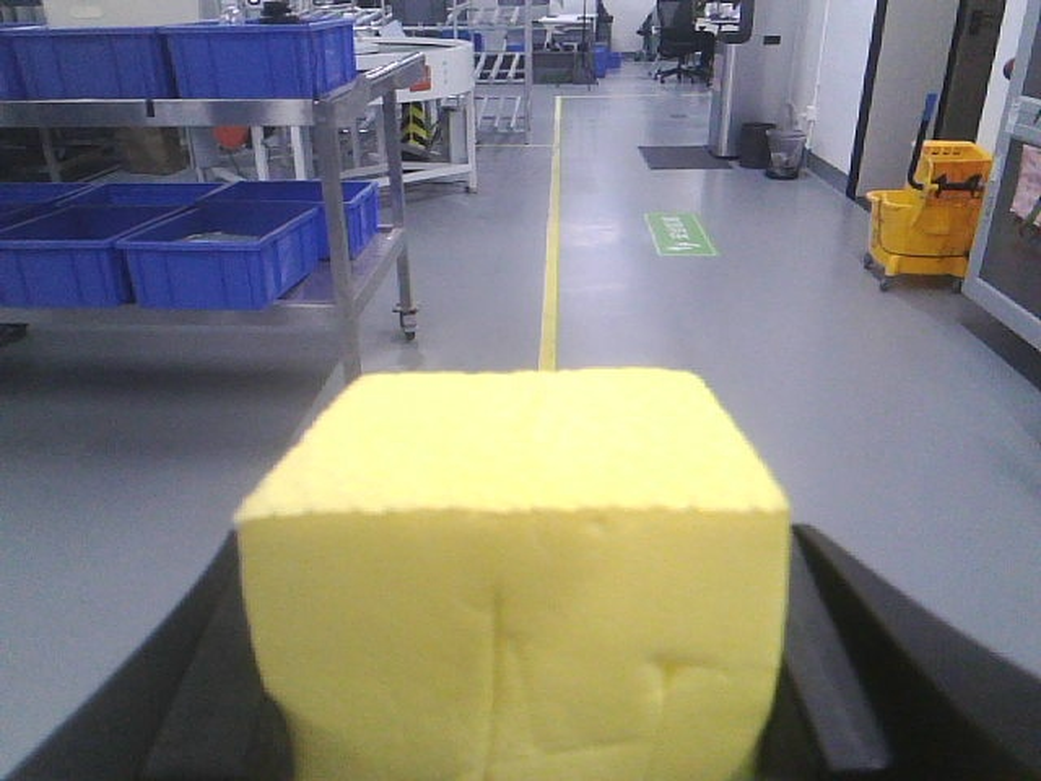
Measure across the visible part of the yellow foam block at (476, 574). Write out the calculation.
True span ≈ 5.4 cm
Endpoints: (241, 574), (788, 574)
Span in the image = 788 - 241 = 547 px
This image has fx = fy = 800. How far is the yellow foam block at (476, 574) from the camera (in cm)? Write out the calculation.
Distance = focal length × true span / span in the image = 800 × 5.4 / 547 = 7.9 cm
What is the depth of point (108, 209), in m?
2.296
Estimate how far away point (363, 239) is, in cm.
239.2
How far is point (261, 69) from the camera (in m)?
1.799
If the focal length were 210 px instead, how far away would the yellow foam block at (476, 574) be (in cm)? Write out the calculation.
Distance = focal length × true span / span in the image = 210 × 5.4 / 547 = 2.1 cm
